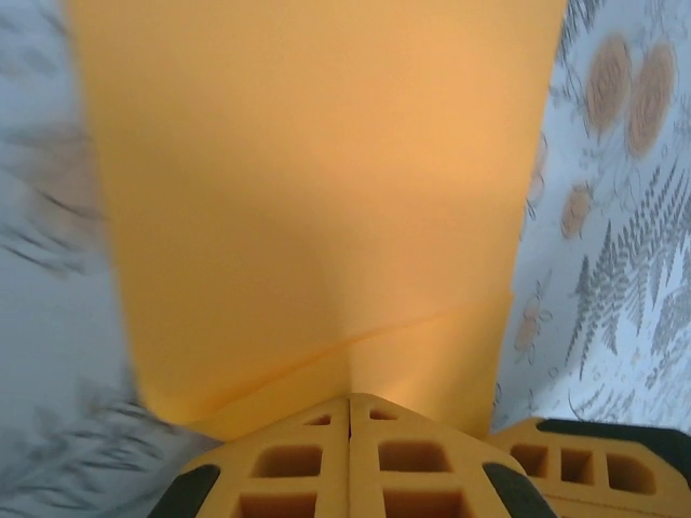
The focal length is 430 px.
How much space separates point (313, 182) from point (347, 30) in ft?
0.081

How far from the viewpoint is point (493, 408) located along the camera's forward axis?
14.4 centimetres

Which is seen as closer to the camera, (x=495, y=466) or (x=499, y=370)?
(x=495, y=466)

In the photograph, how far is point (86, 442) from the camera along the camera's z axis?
6.1cm

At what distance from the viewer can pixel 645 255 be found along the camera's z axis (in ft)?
0.671

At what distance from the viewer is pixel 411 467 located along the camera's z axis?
0.073 metres

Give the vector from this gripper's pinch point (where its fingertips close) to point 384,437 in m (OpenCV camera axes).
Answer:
(0.006, -0.005, -0.022)

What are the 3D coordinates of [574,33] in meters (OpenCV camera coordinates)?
(0.062, -0.059, 0.111)

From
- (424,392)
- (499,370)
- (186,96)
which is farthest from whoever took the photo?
(499,370)

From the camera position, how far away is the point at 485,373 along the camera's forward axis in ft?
0.430

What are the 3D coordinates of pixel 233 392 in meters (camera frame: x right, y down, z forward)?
(-0.019, 0.023, 0.075)

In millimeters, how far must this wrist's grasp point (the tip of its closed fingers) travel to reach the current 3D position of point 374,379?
10

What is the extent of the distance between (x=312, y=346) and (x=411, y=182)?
0.038 meters

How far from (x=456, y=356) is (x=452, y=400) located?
1.5cm

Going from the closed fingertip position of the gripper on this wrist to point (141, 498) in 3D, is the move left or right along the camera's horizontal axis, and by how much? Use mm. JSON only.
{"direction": "left", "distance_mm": 35}

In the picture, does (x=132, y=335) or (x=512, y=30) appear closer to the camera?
(x=132, y=335)

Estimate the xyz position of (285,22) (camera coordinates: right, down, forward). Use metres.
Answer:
(-0.008, -0.034, 0.061)

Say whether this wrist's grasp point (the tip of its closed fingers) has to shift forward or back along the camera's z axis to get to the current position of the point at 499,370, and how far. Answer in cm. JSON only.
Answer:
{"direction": "forward", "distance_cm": 4.5}

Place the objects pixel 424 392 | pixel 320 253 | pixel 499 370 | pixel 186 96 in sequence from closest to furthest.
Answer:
pixel 186 96
pixel 320 253
pixel 424 392
pixel 499 370

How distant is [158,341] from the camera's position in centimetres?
6.3

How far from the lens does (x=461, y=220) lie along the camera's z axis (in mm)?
100

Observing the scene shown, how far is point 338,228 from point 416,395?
2.19 inches

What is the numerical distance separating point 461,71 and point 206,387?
7.8 centimetres

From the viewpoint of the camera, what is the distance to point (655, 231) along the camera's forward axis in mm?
204

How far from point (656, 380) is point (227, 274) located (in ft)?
1.177

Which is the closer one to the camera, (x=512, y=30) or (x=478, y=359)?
(x=512, y=30)

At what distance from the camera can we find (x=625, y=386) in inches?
10.03
